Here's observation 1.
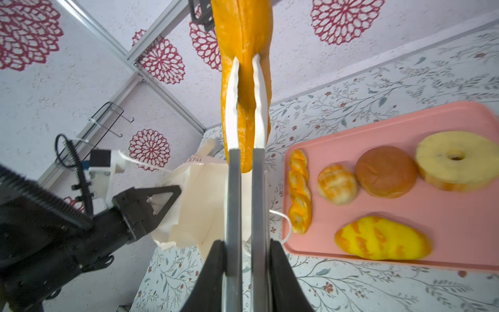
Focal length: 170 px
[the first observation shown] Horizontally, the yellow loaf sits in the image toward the right.
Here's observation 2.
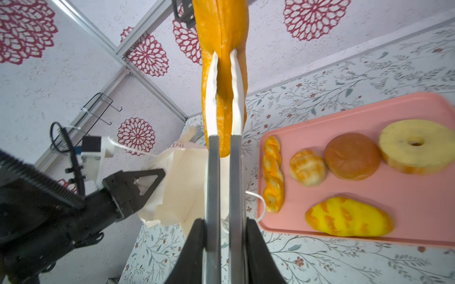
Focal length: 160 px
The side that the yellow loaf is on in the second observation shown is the right.
